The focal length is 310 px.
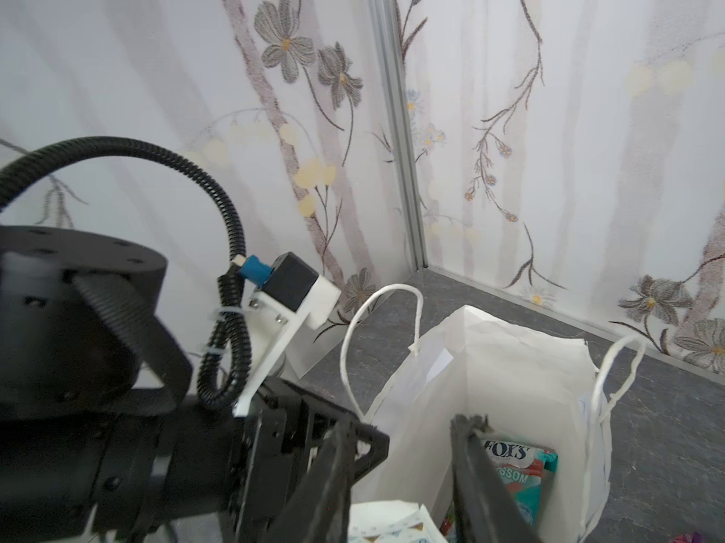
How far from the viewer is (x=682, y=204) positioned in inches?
15.15

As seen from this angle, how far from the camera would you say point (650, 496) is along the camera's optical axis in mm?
351

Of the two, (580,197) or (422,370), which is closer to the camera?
(422,370)

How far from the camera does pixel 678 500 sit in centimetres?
34.0

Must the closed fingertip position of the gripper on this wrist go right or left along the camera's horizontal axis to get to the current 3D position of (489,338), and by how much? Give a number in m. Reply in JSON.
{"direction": "right", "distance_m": 0.122}

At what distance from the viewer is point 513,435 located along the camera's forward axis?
38.0 cm

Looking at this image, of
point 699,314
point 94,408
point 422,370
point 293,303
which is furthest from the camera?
point 699,314

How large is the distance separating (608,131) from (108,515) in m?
0.615

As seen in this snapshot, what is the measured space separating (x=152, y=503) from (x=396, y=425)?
180 mm

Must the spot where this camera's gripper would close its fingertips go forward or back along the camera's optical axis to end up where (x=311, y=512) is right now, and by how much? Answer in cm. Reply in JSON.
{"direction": "back", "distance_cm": 3.2}

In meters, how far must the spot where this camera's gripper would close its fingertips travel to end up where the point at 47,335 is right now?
0.138

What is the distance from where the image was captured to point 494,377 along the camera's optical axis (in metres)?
0.336

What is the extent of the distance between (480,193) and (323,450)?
627 mm

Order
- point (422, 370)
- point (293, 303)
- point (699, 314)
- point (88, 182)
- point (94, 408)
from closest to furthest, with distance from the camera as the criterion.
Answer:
point (94, 408) < point (293, 303) < point (422, 370) < point (88, 182) < point (699, 314)

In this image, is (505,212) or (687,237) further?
(505,212)

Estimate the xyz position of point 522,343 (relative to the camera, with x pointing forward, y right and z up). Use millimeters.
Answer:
(285, 157, -66)

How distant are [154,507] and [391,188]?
0.644m

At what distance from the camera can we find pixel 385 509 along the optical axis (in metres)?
0.201

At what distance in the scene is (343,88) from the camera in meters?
0.561

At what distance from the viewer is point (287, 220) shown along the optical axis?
570 mm

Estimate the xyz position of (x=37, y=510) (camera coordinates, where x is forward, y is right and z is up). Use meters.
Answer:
(0.146, -0.130, -0.090)

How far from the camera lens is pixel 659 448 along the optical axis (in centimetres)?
38.3

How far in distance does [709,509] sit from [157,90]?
2.687 ft

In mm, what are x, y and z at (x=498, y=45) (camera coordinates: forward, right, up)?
(457, 218, 339)

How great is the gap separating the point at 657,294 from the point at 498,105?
40.5 cm

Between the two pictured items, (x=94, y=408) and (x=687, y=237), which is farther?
(x=687, y=237)

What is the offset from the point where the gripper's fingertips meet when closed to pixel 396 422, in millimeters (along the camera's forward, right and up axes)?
(187, 22, -82)
